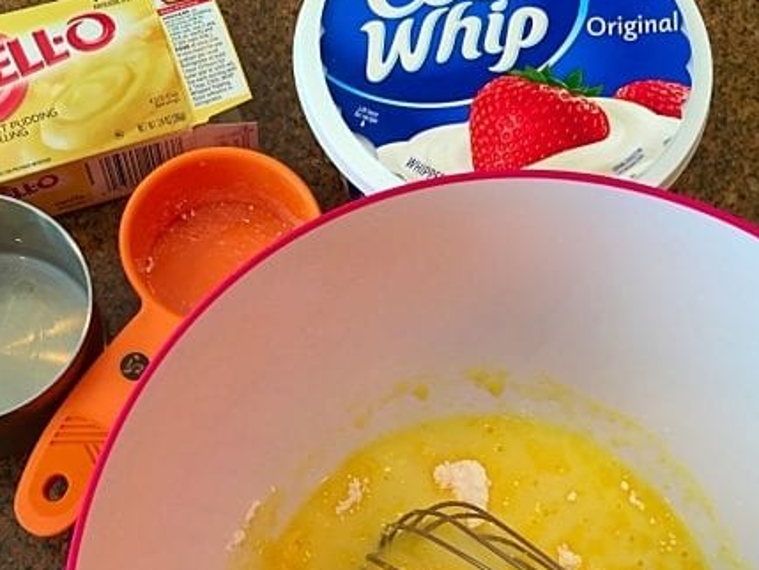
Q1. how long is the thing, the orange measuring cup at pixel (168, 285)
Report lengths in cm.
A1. 13.1 cm

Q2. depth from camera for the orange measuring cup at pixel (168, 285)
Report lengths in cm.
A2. 53.6 cm

